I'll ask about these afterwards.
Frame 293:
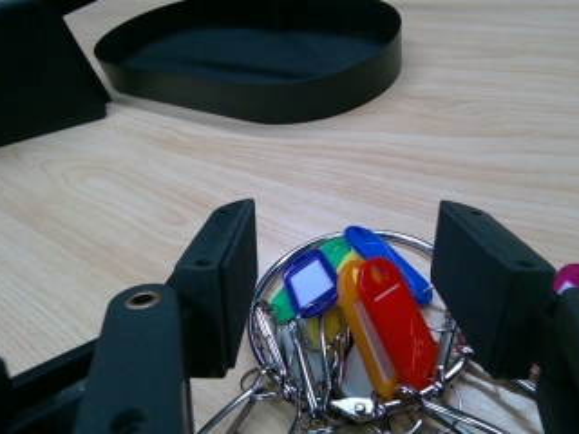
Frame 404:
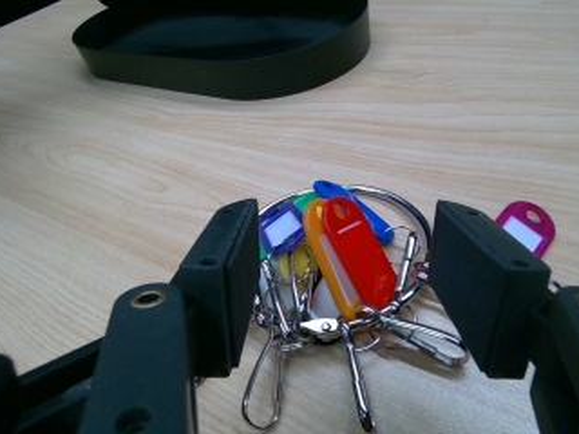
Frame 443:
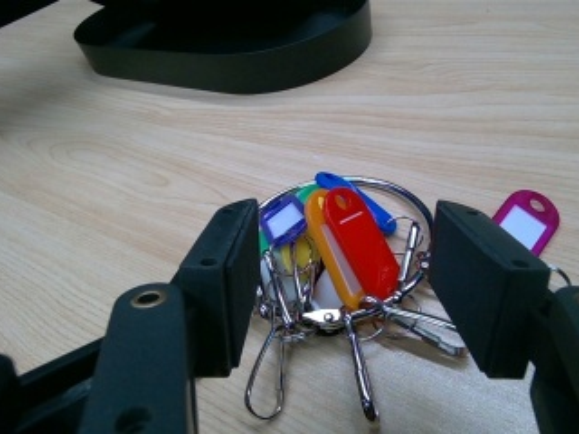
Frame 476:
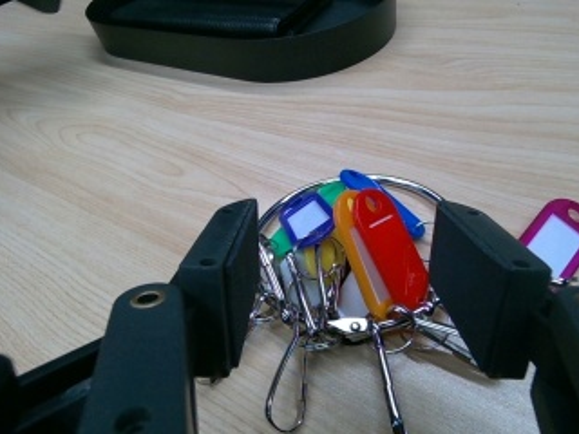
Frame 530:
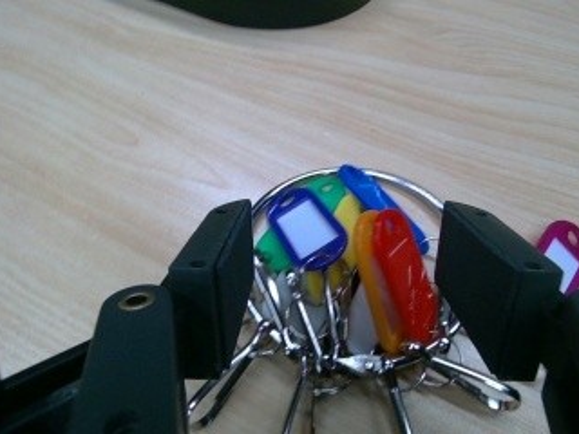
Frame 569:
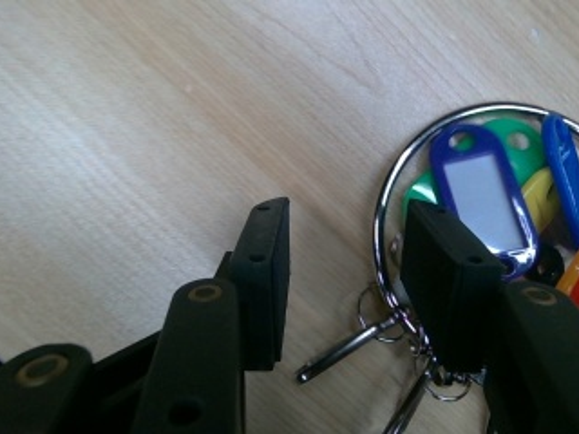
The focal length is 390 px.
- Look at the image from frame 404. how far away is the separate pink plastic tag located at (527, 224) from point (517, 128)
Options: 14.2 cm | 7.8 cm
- 7.8 cm
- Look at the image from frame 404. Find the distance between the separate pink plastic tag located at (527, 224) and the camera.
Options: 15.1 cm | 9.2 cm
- 15.1 cm
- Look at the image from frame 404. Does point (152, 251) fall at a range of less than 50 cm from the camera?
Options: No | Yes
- Yes
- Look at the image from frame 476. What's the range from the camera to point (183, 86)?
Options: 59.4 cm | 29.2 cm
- 29.2 cm
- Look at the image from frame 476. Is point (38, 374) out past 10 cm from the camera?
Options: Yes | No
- No
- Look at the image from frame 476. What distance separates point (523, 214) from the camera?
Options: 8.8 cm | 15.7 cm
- 15.7 cm
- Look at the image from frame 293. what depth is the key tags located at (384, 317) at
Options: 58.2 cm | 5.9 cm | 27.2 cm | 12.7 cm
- 12.7 cm
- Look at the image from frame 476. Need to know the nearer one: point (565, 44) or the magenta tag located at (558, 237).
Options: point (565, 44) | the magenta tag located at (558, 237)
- the magenta tag located at (558, 237)
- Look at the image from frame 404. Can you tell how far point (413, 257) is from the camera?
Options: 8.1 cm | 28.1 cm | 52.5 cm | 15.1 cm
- 15.1 cm
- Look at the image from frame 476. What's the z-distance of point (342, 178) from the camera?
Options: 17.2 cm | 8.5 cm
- 17.2 cm
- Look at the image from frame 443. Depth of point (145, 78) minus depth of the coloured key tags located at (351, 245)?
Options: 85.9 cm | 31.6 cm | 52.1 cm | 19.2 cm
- 19.2 cm
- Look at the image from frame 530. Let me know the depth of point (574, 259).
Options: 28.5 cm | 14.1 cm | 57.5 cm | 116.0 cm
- 14.1 cm
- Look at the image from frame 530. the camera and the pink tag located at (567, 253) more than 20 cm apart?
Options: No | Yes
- No
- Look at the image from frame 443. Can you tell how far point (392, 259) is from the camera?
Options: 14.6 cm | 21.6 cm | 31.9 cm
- 14.6 cm
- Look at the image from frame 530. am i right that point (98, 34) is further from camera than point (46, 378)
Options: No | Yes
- Yes
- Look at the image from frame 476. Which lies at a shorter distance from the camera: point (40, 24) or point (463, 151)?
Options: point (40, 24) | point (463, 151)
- point (463, 151)
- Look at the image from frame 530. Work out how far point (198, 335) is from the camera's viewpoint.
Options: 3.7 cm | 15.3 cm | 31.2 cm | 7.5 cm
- 7.5 cm
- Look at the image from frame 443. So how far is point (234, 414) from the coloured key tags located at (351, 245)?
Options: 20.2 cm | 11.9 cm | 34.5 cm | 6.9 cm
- 6.9 cm
